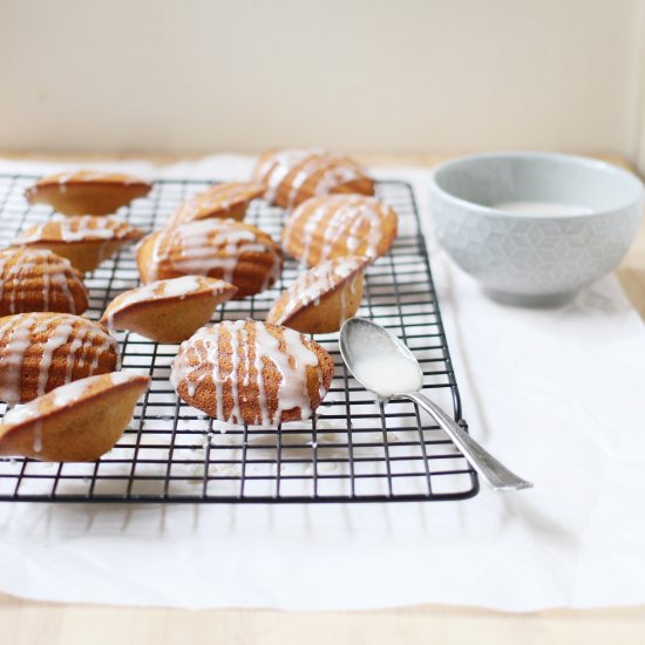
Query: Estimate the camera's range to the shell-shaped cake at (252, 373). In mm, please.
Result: It's roughly 616 millimeters from the lens.
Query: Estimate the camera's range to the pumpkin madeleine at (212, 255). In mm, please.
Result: It's roughly 736 millimeters from the lens.
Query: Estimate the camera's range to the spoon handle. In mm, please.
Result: It's roughly 586 millimeters from the lens.
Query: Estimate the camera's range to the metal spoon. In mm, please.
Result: It's roughly 643 millimeters from the lens.
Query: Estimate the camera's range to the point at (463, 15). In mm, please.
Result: It's roughly 1000 millimeters from the lens.
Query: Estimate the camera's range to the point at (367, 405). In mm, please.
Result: It's roughly 652 millimeters from the lens.
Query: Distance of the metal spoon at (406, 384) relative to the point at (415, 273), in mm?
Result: 165 millimeters
